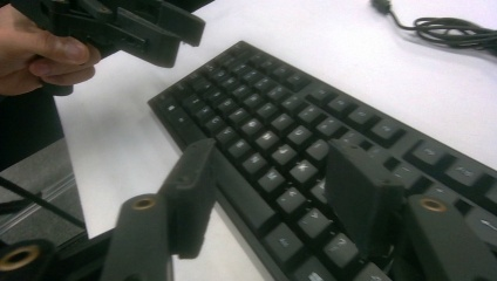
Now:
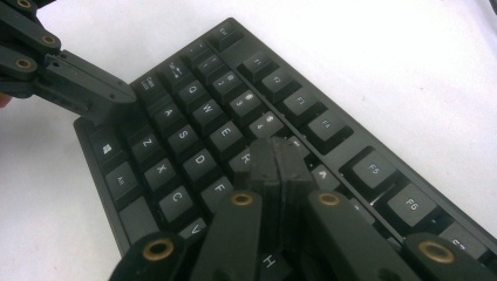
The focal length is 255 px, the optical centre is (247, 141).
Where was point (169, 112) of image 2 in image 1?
[208, 86]
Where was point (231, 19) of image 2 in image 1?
[242, 41]
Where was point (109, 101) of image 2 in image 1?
moved
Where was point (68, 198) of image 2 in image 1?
[145, 143]
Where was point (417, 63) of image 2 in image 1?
[354, 54]
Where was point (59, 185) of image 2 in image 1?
[138, 138]
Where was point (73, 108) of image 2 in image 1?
moved
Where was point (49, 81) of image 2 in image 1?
moved
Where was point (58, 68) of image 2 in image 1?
moved
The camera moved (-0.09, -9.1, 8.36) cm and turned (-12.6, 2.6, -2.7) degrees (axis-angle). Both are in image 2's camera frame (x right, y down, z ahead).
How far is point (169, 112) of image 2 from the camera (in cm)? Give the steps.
In image 1: (208, 86)
Lens distortion: small
Corrected for the turn = (208, 86) rotated by (12.6, -2.6, 2.7) degrees = (197, 20)
Parallax in y = 20 - 112 = -92 px
Pixels from centre = 20 - 141 = -121 px
Depth = (focal length · move down - pixels from centre · move ahead) / parallax = (255 · (-9.1) - (-121) · 8.36) / (-92) = (-2320.5 - (-1011.56)) / (-92) = -1308.94 / (-92) = 14.2 cm
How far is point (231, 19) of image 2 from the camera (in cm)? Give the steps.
In image 1: (242, 41)
Lens distortion: small
Corrected for the turn = (242, 41) rotated by (12.6, -2.6, 2.7) degrees = (236, -32)
Parallax in y = -32 - 19 = -51 px
Pixels from centre = -32 - 141 = -173 px
Depth = (focal length · move down - pixels from centre · move ahead) / parallax = (255 · (-9.1) - (-173) · 8.36) / (-51) = (-2320.5 - (-1446.28)) / (-51) = -874.22 / (-51) = 17.1 cm
